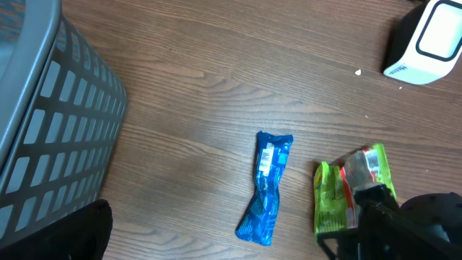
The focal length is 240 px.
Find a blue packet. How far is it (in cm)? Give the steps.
Location: (255, 227)
Edge pixels: (252, 240), (275, 136)
Size in pixels = √((275 − 252)² + (240 − 136)²) = 107 px
True size ≈ 17.9 cm
Depth = focal length × true size / size in pixels = 240 × 17.9 / 107 = 40.1 cm
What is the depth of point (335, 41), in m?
0.44
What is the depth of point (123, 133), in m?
0.40
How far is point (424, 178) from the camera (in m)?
0.44
